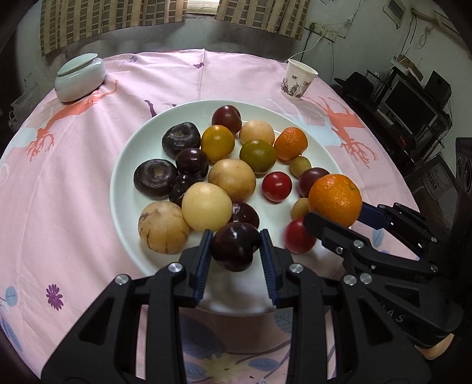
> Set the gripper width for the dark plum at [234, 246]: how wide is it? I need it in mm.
26 mm
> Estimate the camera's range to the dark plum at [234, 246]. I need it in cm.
10 cm
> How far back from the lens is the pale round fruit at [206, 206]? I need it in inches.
5 in
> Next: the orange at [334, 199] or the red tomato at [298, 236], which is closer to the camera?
the orange
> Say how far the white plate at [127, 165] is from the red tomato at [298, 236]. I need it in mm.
175 mm
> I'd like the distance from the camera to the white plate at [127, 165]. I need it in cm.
16 cm
